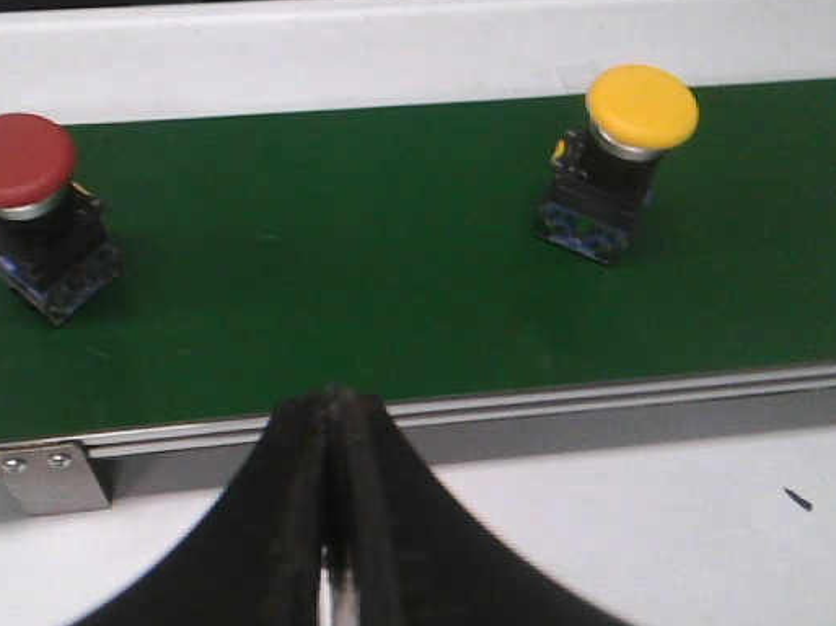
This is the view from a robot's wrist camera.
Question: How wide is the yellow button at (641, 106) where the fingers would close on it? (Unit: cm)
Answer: 3.7

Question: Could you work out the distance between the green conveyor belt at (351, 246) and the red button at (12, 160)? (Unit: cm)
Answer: 13.6

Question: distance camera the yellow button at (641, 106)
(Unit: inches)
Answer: 11.1

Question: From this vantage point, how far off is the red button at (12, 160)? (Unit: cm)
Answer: 25.8

